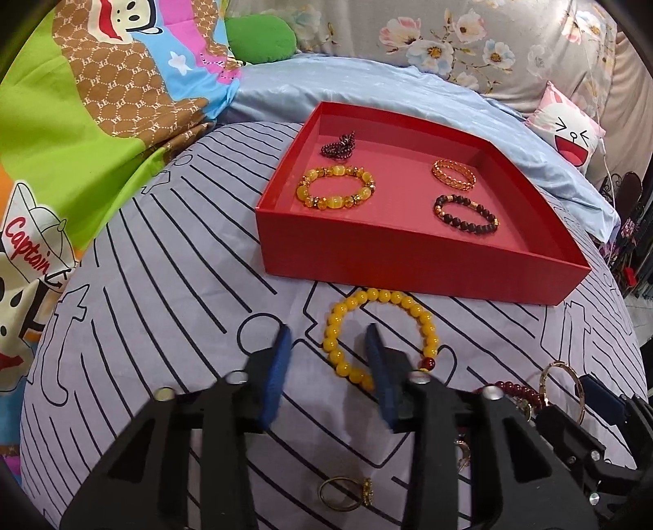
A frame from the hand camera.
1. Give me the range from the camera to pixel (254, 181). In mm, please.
approx. 214 mm
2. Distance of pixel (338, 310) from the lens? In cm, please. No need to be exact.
approx. 13 cm
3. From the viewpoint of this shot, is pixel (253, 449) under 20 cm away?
yes
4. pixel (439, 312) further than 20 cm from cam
no
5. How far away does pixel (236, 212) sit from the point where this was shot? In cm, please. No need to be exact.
approx. 18 cm
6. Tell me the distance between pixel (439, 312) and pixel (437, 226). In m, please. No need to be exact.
approx. 0.08 m
